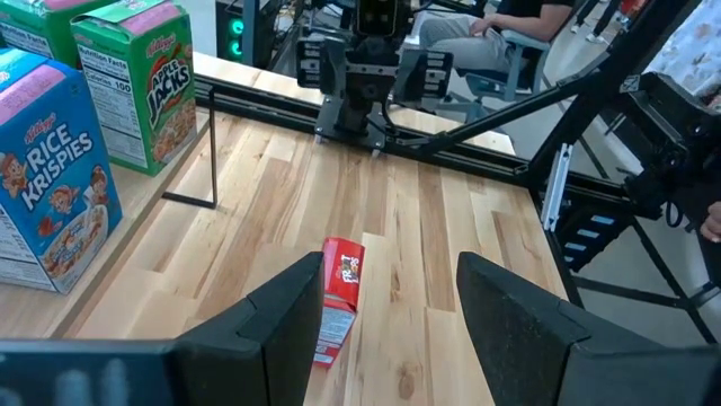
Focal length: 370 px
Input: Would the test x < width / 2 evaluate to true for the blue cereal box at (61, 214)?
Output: yes
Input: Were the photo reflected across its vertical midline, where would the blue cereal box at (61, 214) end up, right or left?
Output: right
